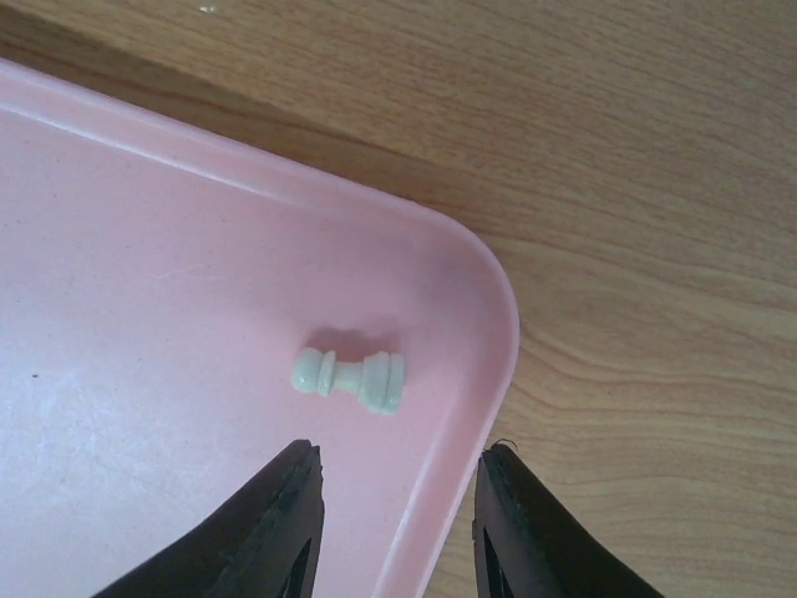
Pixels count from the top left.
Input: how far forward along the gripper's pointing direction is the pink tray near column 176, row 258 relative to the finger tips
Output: 3.7 cm along the approach axis.
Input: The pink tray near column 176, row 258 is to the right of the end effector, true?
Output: No
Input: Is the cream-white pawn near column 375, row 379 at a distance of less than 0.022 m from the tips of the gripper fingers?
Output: No
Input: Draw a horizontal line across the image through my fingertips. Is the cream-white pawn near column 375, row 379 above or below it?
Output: In the image, the cream-white pawn near column 375, row 379 is above the fingertips.
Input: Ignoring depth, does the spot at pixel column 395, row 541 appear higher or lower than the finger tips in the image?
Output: In the image, the spot at pixel column 395, row 541 appears lower than the finger tips.
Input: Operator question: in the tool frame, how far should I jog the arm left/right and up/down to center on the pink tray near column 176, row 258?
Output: Move the gripper 5.5 cm to the left and 3.0 cm up.
